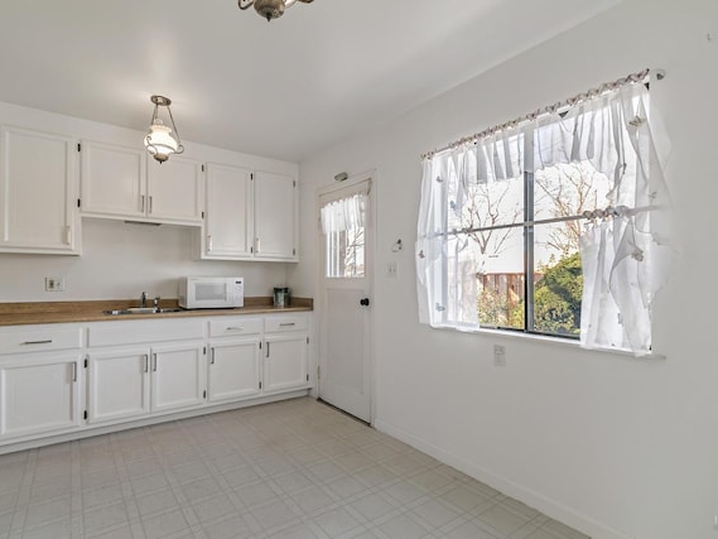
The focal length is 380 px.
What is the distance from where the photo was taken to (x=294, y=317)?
3889mm

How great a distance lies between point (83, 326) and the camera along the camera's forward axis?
281cm

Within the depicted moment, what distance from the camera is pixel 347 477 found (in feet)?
7.80

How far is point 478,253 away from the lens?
2396 millimetres

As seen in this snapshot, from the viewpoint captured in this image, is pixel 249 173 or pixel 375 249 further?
pixel 249 173

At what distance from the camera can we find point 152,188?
334 centimetres

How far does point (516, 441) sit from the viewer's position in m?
2.15

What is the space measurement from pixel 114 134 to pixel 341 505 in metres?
3.30

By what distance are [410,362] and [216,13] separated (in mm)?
2422

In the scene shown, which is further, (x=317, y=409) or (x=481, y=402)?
(x=317, y=409)

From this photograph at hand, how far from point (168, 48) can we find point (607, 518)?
326cm

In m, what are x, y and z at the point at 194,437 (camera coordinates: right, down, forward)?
(-1.27, 1.30, 2.94)

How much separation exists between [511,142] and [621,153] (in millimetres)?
591

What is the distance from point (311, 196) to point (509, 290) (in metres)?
2.42

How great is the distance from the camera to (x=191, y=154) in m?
3.56

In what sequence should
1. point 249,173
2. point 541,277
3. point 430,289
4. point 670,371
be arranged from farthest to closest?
point 249,173, point 430,289, point 541,277, point 670,371

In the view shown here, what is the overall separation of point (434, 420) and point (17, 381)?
2.87 meters

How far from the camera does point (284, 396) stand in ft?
12.7

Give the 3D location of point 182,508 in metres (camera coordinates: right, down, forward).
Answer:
(-0.95, 1.28, 2.05)

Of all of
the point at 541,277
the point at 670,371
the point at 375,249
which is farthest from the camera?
the point at 375,249

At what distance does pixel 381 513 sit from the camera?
203cm

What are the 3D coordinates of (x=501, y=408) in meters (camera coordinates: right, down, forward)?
(0.83, 0.80, 2.22)

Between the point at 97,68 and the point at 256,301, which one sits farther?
the point at 256,301
